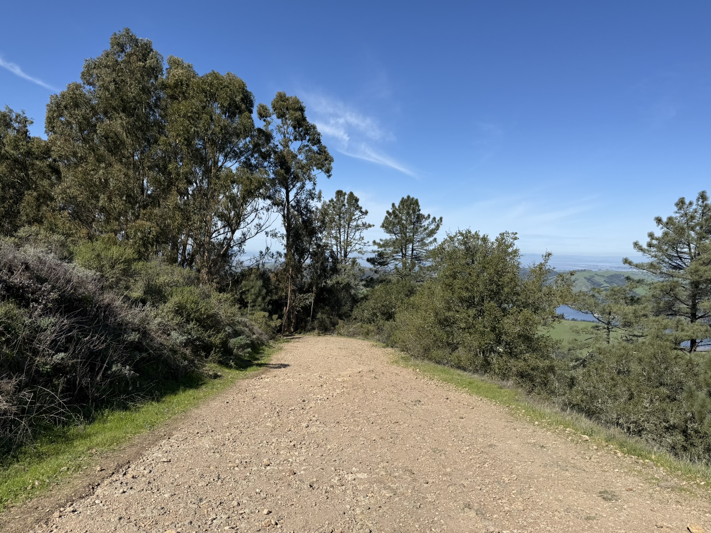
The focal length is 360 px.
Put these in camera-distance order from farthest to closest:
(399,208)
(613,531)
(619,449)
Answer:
1. (399,208)
2. (619,449)
3. (613,531)

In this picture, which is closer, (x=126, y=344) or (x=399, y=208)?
(x=126, y=344)

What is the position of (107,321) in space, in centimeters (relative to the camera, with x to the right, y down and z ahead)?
(-473, 105, 697)

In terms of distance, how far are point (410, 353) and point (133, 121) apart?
16623 mm

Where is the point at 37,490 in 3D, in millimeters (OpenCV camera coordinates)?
(-3155, 2220, 3661)

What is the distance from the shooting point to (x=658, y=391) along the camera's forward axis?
9.41 metres

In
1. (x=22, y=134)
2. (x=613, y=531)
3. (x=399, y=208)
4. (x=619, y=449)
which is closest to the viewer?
(x=613, y=531)

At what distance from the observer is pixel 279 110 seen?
2200 centimetres

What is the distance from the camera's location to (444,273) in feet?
42.3

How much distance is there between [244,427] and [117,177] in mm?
14576

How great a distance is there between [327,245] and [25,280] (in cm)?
2099

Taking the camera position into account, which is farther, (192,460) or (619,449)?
(619,449)

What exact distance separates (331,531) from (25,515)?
2.71 meters

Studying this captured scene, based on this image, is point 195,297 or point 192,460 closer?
point 192,460

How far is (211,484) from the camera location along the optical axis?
395 centimetres

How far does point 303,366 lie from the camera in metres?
11.4

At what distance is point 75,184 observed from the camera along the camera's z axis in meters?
15.8

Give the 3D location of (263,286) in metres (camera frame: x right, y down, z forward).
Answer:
(-6.18, 1.35, 24.38)

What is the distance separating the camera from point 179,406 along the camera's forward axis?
6637mm

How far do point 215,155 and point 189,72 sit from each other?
4.16 meters

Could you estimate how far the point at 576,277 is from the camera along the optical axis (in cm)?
1479

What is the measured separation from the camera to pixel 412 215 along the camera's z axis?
30.5m

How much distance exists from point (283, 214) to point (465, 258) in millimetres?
13733
